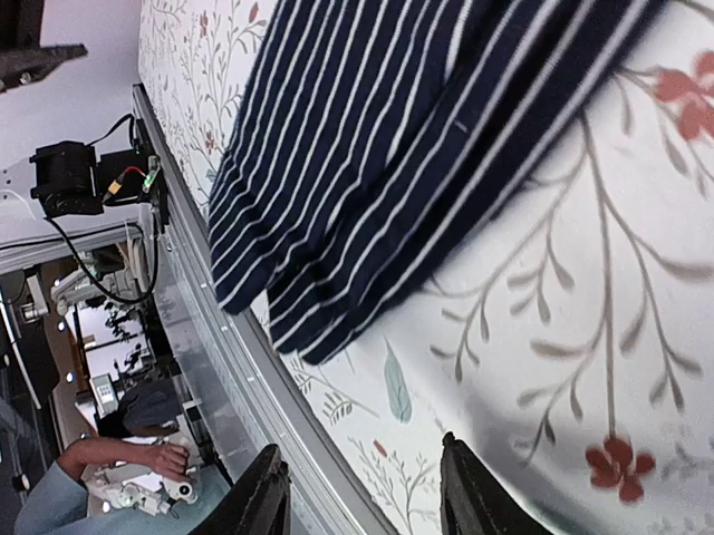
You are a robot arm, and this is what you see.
Prompt: Determine whether the point at 132,166 is located at a distance greater than 33 inches from the camera.
Response: No

Prompt: Determine whether the point at 190,129 is located at a distance greater than 16 inches from the camera.
Response: No

Prompt: Determine whether the point at 250,373 is located at a distance greater than 24 inches from the camera.
Response: No

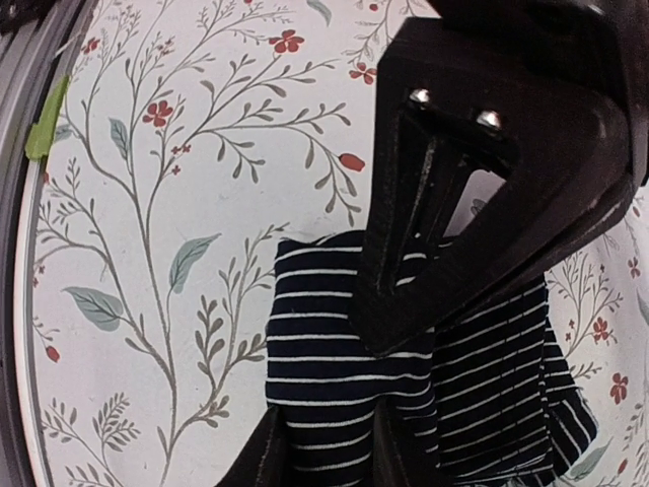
Prompt: Determine whether the point at 268,226 is located at a distance greater than 12 inches from the camera.
Response: No

Prompt: Determine whether the point at 463,429 is located at a distance greater than 7 inches from the camera.
Response: No

Prompt: Determine whether the point at 465,29 is located at a distance greater than 4.6 inches from the camera.
Response: No

